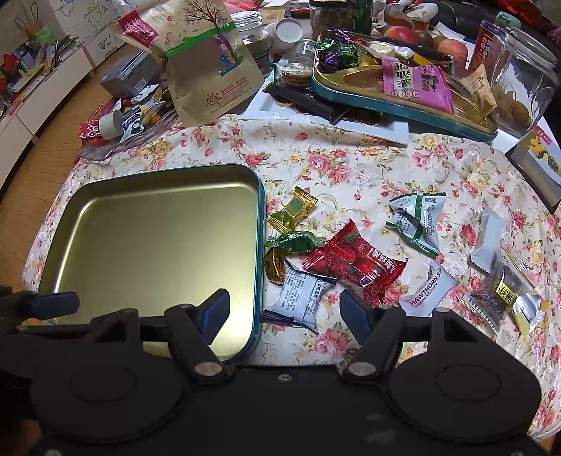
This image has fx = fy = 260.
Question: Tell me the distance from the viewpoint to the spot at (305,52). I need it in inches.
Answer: around 14.3in

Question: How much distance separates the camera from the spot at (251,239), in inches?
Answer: around 10.8in

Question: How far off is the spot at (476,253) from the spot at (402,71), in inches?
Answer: around 10.1in

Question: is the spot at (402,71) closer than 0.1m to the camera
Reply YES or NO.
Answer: NO

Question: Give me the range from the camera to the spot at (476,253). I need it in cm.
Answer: around 22.9cm

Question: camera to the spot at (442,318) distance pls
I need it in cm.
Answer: around 7.6cm

